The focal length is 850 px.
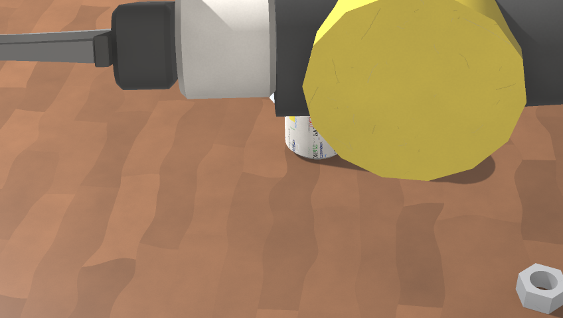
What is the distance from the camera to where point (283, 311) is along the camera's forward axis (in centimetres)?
63.8

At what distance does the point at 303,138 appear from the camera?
0.77 m

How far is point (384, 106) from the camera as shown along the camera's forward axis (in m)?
0.38

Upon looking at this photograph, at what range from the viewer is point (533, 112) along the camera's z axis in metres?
0.84

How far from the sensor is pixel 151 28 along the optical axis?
14.32 inches

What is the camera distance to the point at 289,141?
0.79m

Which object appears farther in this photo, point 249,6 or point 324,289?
point 324,289

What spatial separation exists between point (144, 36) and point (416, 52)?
0.12 meters

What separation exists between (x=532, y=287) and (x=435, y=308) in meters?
0.07

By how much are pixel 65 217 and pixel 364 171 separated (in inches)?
10.49

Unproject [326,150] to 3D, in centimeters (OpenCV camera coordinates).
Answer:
(4.1, -0.8, 77.5)

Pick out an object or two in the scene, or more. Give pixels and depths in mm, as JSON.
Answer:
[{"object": "nut", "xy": [538, 295], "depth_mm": 622}]

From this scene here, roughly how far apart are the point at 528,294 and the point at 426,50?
12.72 inches

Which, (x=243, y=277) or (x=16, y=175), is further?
(x=16, y=175)

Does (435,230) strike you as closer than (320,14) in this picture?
No

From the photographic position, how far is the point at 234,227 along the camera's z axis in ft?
2.34

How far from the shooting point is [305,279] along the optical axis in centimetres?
66.3

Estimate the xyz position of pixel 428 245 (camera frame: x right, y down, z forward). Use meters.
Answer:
(0.119, 0.070, 0.691)
